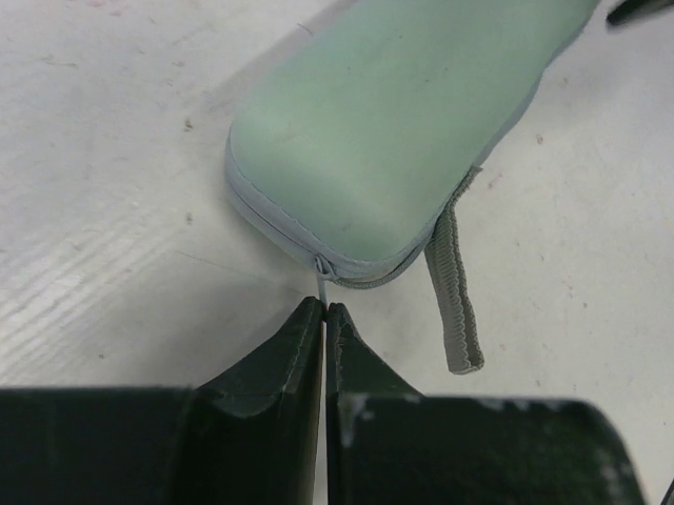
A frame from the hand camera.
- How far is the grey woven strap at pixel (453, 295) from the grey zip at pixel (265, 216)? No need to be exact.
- Just about 7 centimeters.
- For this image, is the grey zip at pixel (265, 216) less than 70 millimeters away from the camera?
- no
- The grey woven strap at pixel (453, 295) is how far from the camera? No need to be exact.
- Estimated at 16 centimeters.
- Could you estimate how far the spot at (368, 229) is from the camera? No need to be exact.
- I'd say 15 centimeters.
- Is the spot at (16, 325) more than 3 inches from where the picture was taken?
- yes
